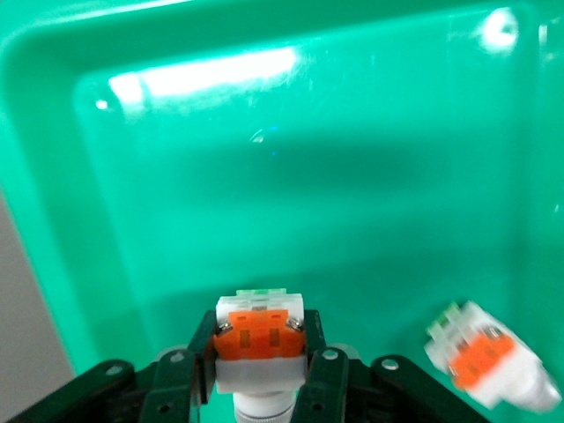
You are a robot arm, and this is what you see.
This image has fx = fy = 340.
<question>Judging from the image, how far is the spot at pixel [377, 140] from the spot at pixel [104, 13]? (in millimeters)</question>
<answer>~123mm</answer>
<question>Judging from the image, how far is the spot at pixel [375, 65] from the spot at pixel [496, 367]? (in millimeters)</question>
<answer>~157mm</answer>
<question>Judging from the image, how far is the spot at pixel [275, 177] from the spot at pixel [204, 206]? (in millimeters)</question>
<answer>~39mm</answer>
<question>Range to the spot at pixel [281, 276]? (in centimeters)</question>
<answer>~18.3cm</answer>
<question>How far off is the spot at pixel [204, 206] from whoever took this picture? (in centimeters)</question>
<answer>~17.2cm</answer>
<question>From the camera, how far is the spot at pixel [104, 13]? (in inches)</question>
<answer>~4.8in</answer>
